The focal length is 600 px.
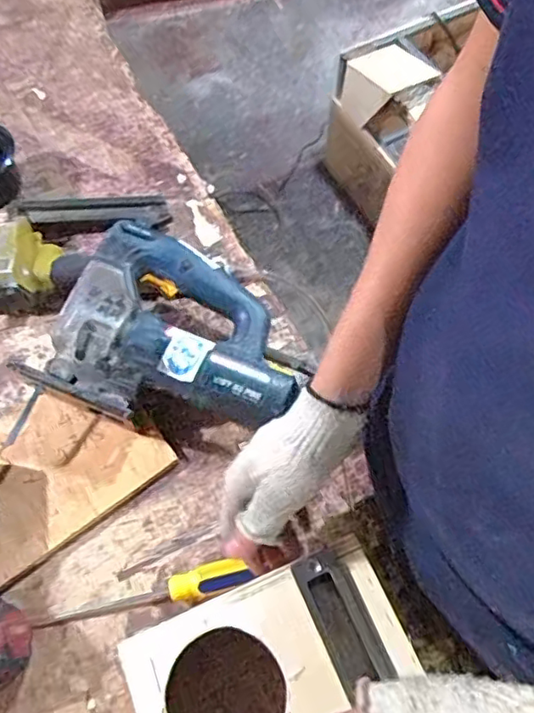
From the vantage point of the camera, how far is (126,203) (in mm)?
724

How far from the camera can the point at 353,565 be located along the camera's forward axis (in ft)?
1.568

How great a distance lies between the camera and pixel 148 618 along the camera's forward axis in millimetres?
544

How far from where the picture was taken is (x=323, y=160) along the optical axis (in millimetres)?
1745

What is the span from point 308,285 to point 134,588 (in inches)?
44.24

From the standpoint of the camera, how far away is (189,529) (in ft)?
1.904

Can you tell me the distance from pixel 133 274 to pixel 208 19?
175.1 cm

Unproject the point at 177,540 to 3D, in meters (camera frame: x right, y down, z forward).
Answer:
(-0.087, 0.175, 0.576)

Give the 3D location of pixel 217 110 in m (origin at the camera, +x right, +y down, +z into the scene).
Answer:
(-0.155, -0.766, 1.831)

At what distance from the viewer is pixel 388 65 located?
55.63 inches

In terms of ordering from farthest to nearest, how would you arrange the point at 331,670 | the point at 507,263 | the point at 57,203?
the point at 57,203 → the point at 331,670 → the point at 507,263

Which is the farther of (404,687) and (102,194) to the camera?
(102,194)

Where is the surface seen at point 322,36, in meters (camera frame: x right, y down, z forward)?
(0.178, -1.037, 1.910)

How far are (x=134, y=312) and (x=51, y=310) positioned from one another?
164mm

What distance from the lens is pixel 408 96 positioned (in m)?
1.288

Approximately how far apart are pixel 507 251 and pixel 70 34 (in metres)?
0.891

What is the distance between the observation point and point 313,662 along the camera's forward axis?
450mm

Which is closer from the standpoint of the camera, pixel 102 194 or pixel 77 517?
pixel 77 517

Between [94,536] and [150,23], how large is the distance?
1914 mm

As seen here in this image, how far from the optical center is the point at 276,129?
180.1 cm

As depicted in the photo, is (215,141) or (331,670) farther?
(215,141)

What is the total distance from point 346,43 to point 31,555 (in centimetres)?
186.3

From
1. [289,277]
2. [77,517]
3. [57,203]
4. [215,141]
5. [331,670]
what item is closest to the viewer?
[331,670]
